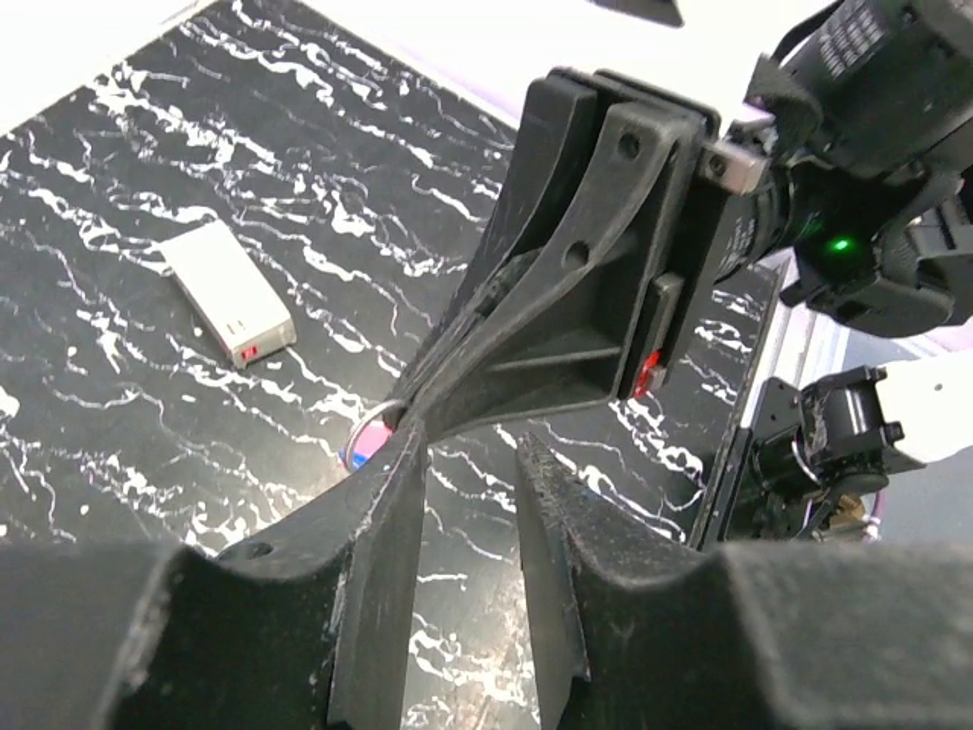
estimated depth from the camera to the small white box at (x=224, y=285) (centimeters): 47.0
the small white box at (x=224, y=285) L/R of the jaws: left
